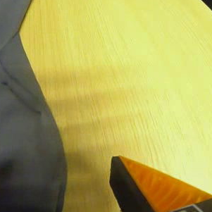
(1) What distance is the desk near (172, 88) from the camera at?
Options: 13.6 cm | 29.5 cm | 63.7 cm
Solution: 29.5 cm
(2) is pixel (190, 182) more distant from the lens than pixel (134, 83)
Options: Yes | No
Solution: No
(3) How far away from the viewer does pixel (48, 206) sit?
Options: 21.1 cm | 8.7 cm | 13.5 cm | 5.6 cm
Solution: 21.1 cm
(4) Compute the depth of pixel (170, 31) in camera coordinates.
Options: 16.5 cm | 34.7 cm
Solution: 34.7 cm
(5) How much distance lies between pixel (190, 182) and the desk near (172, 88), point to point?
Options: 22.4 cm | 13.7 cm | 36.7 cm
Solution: 13.7 cm
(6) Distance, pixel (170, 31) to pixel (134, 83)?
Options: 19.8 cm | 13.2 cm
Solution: 13.2 cm
